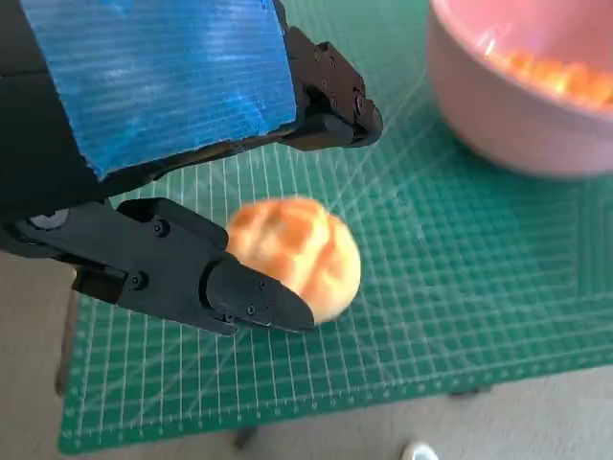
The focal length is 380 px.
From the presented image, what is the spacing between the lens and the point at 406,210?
25.8cm

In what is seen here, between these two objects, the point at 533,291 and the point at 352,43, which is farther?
the point at 352,43

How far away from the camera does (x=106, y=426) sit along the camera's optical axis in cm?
18.1

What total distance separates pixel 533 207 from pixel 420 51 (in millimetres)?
184

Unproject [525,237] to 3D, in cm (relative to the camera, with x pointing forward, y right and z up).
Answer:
(25.3, 14.9, -0.3)

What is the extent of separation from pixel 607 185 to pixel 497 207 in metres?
0.096

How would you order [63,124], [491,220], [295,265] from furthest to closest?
[491,220] → [295,265] → [63,124]

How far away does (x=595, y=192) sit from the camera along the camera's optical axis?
0.910 feet

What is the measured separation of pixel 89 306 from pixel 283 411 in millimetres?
123

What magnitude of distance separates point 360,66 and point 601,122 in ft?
0.668

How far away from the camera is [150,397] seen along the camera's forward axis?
0.189 metres

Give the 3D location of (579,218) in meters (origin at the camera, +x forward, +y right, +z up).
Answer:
(0.264, 0.195, 0.010)

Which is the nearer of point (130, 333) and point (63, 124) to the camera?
point (63, 124)

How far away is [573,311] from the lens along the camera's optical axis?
227 millimetres

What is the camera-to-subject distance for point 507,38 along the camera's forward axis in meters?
0.306

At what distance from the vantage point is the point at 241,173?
266 millimetres

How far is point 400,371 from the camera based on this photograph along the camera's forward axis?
20.4 cm

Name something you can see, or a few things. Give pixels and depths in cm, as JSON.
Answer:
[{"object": "bun", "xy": [297, 254], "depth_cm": 17.7}]
